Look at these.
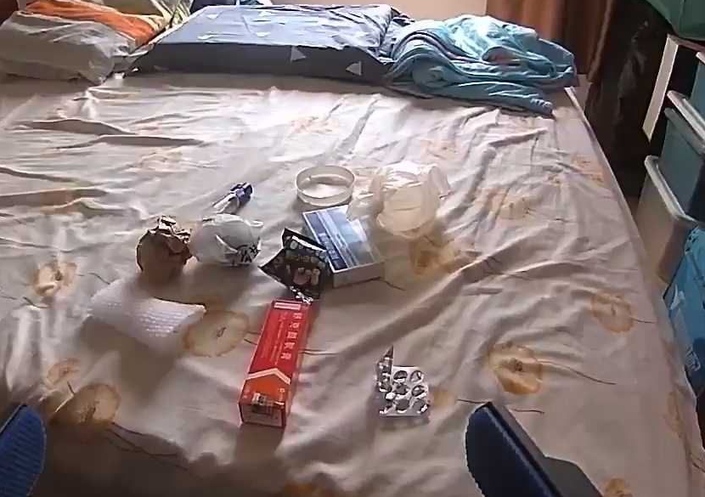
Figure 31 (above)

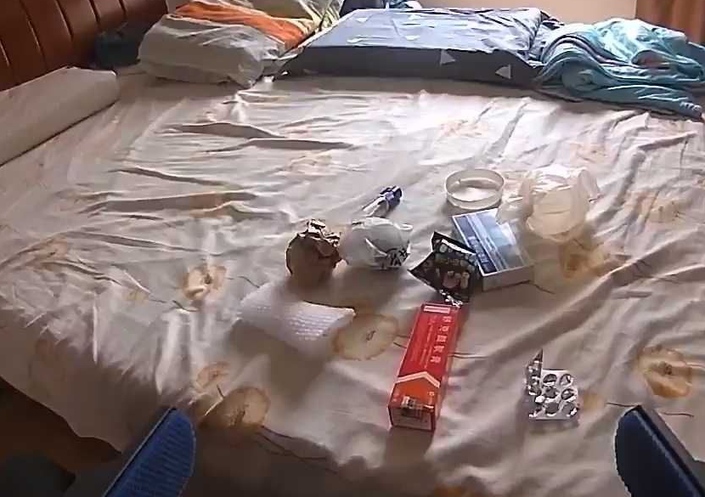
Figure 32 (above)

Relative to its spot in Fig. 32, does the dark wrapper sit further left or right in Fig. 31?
left
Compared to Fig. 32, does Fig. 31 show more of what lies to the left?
no
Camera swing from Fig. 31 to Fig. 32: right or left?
left
